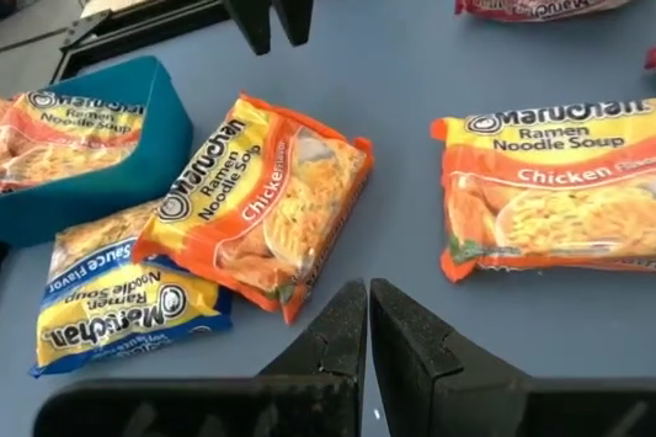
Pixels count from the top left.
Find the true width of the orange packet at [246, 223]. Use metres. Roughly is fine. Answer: Around 0.11 metres
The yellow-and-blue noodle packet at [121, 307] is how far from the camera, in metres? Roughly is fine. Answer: Around 0.24 metres
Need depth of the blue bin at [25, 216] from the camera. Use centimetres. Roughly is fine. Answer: Around 30 centimetres
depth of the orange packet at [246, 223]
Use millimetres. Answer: Around 243 millimetres
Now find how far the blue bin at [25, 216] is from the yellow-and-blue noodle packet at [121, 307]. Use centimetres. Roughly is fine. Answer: Around 13 centimetres
